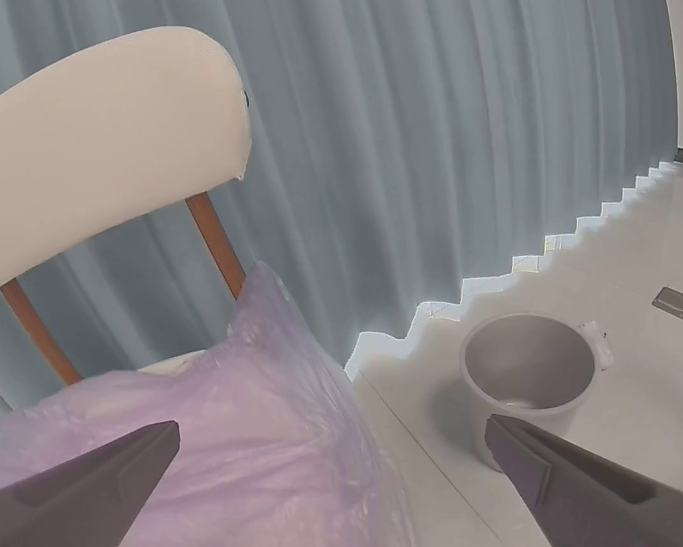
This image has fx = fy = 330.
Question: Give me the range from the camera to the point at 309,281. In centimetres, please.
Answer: 71.7cm

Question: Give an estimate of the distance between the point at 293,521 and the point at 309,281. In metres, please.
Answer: 0.560m

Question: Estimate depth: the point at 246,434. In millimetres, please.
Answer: 237mm

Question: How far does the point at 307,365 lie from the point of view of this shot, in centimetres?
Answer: 27.5cm

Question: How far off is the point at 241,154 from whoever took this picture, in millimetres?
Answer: 269mm

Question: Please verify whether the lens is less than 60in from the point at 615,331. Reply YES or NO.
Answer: YES

